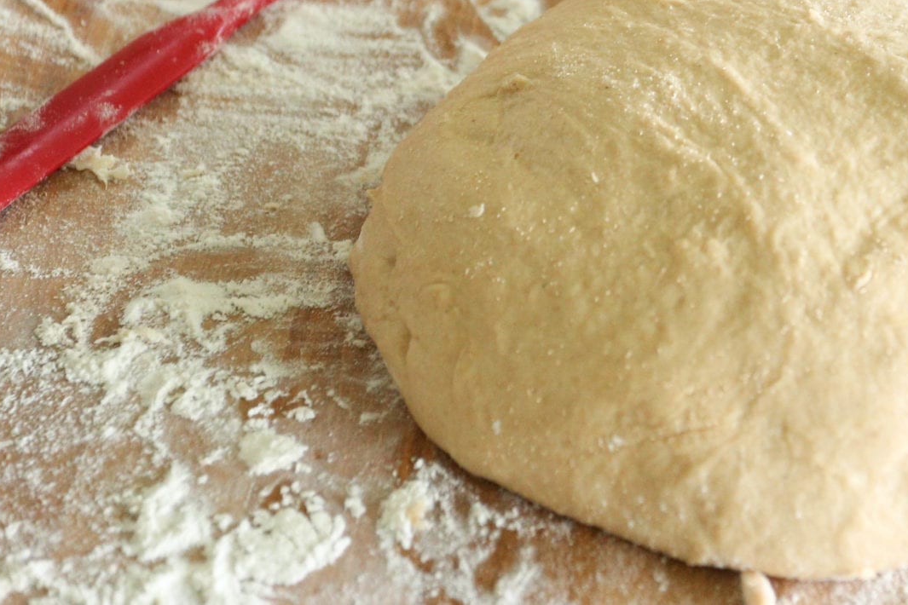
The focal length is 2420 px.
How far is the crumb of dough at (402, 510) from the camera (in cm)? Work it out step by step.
Endpoints: (429, 482), (382, 539)
True size: about 2.1 cm
Size in pixels = sqrt((429 - 382)^2 + (539 - 482)^2) = 74 px
Distance from the camera = focal length * true size / size in pixels = 2420 * 2.1 / 74 = 68.7 cm
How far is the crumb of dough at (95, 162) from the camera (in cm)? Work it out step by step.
Endpoints: (77, 153), (128, 176)
True size: about 1.8 cm
Size in pixels = sqrt((128 - 77)^2 + (176 - 153)^2) = 56 px
Distance from the camera = focal length * true size / size in pixels = 2420 * 1.8 / 56 = 77.8 cm
